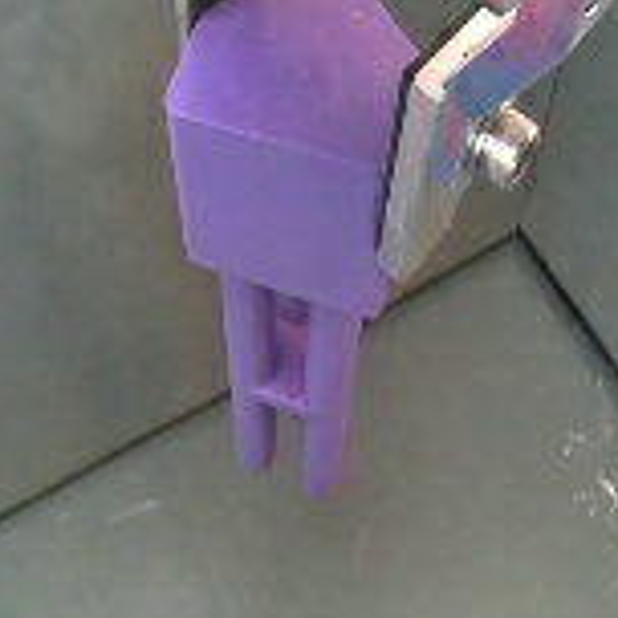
How far away does the spot at pixel <514, 233> sit from the point where this was shot in inches? 17.5 inches
Tell me the distance from the camera to the spot at pixel <132, 327>. In inches, please. 13.7 inches
Is the spot at pixel <384, 453> nearer to the camera than the spot at pixel <278, 359>, or the other way round? The spot at pixel <278, 359>
i need the depth for the spot at pixel <140, 583>
In inches, please. 13.0 inches
The spot at pixel <184, 148> further away than the spot at pixel <160, 99>? No
Find the distance between the spot at pixel <278, 359> and the spot at pixel <514, 233>. In inches, please. 10.2 inches
What is the distance between the spot at pixel <184, 148> and the spot at pixel <132, 327>, measured point to point in inches? 8.3 inches
The spot at pixel <140, 583> is how far from the spot at pixel <384, 453> in inches? 5.6 inches
